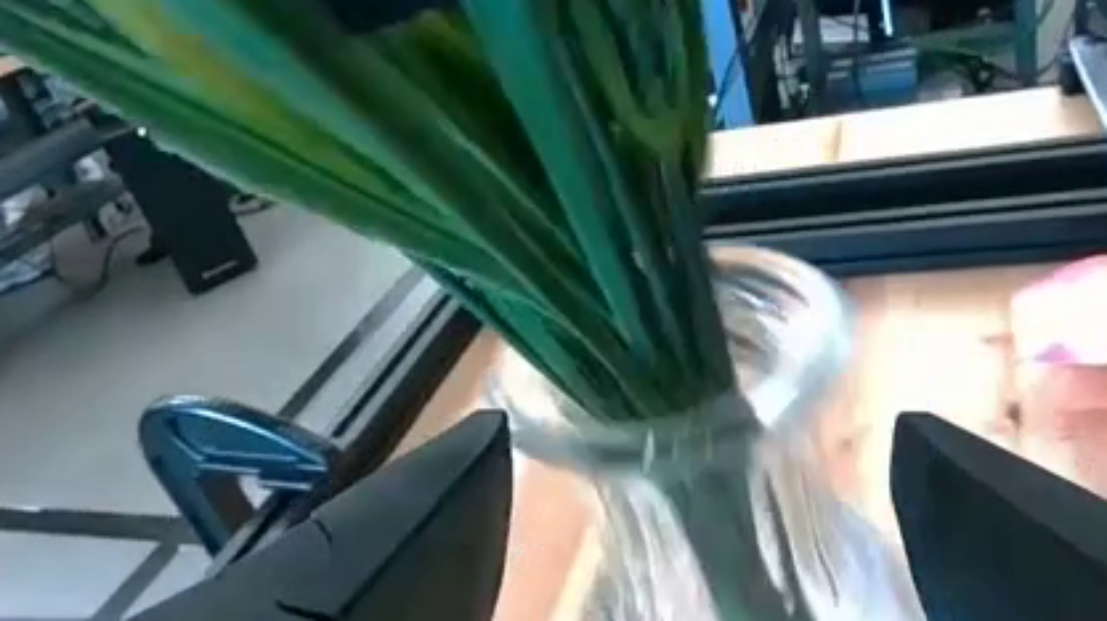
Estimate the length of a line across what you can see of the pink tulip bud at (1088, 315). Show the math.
Physical size ≈ 3.4 cm
Edges: (1088, 258), (1088, 364)
Size in pixels = 364 - 258 = 106 px
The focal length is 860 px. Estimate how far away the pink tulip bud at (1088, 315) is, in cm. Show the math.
Distance = focal length * physical size / size in pixels = 860 * 3.4 / 106 = 27.6 cm
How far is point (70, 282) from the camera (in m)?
3.339
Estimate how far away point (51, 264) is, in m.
3.378
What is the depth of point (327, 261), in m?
2.904
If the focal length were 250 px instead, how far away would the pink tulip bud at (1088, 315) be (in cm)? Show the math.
Distance = focal length * physical size / size in pixels = 250 * 3.4 / 106 = 8.0 cm
